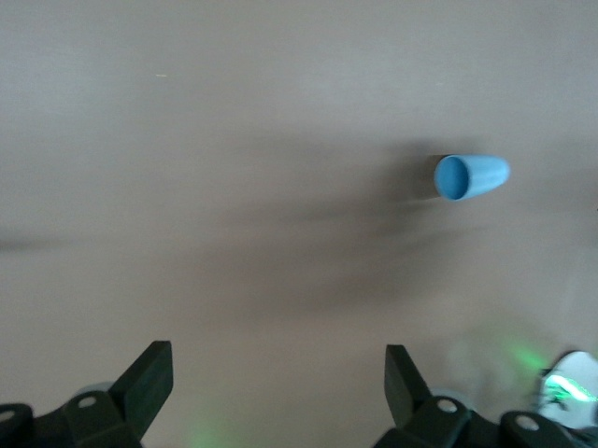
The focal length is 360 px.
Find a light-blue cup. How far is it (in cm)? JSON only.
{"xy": [465, 176], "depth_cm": 62.4}
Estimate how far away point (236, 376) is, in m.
0.634
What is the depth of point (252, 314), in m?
0.608
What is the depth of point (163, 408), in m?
0.604
